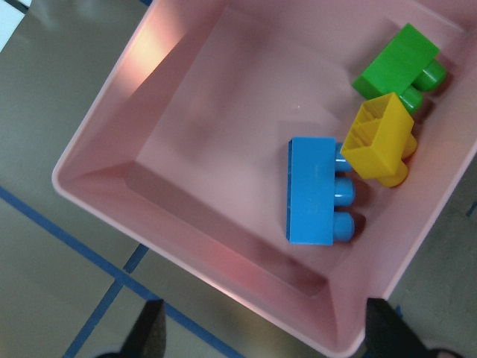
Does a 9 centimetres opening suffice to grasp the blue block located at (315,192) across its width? yes
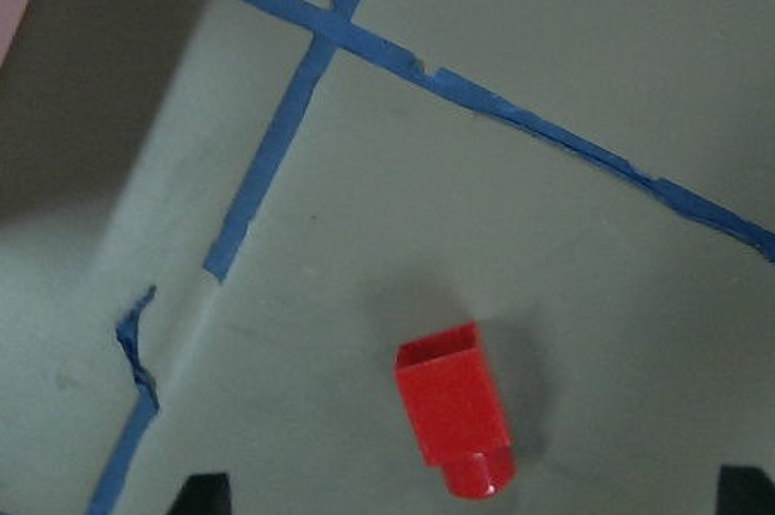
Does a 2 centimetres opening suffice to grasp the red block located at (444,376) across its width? no
